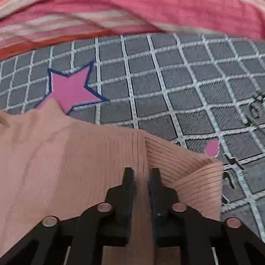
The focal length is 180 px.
Please compute the straight-line distance between the bedspread near 252,134 and the spot at pixel 253,91. Answer in inches.
2.7
How much farther into the scene does the spot at pixel 253,91 lie than the bedspread near 252,134? Answer in inches.
1.1
Determine whether the spot at pixel 148,254 is located at a distance greater than 8 inches from the camera. Return a boolean.
false
distance camera the spot at pixel 158,259
Answer in inches.
3.4
What's the distance to the spot at pixel 18,249 from the camera position? Answer in inches.
1.8
What distance separates the spot at pixel 158,259 from the spot at pixel 56,167? Answer in inches.
4.2
